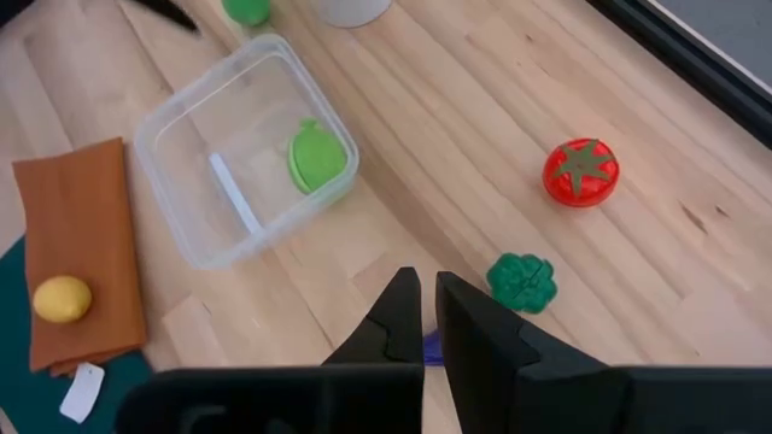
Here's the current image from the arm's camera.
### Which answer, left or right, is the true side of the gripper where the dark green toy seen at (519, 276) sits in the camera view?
Right

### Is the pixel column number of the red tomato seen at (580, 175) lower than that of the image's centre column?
No

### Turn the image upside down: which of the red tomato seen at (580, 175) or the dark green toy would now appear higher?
The dark green toy

